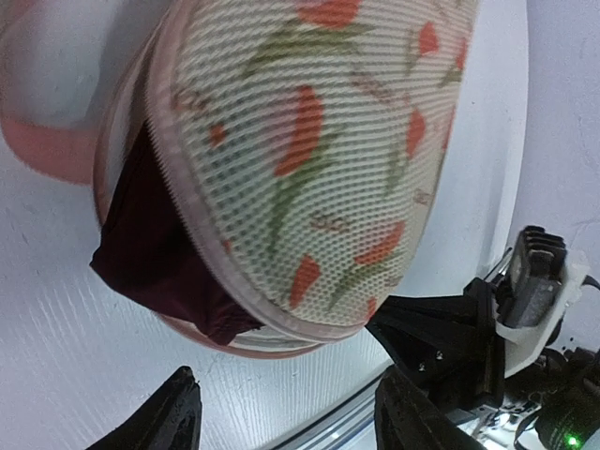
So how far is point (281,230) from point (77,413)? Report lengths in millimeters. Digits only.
154
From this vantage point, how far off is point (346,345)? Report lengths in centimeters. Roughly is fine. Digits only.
26
